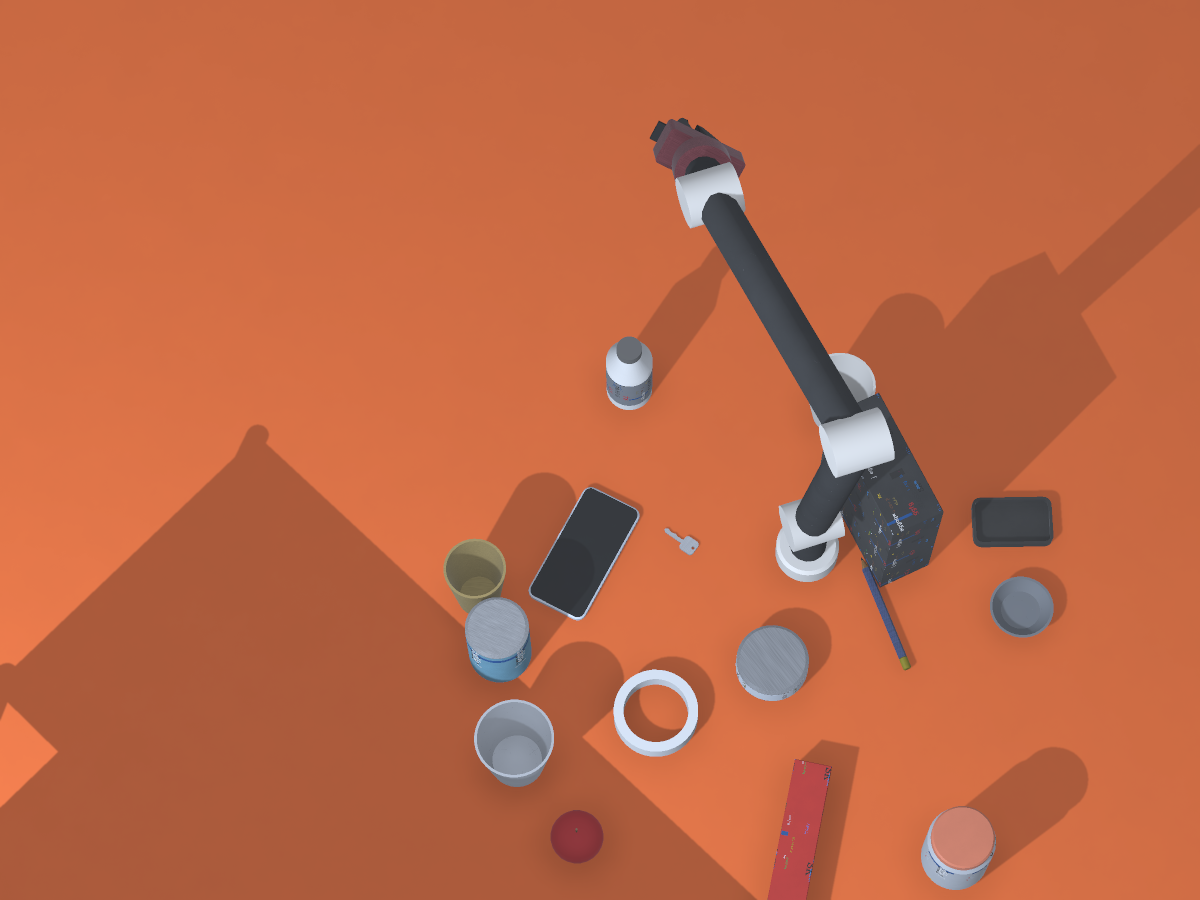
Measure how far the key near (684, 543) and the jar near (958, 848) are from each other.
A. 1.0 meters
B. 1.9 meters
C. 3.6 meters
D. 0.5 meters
D
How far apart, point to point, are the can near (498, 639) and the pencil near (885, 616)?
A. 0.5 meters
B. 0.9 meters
A
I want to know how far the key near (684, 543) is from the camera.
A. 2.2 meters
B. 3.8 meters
B
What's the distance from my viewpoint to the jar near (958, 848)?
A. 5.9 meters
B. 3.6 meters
B
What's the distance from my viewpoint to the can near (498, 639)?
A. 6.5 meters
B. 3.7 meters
B
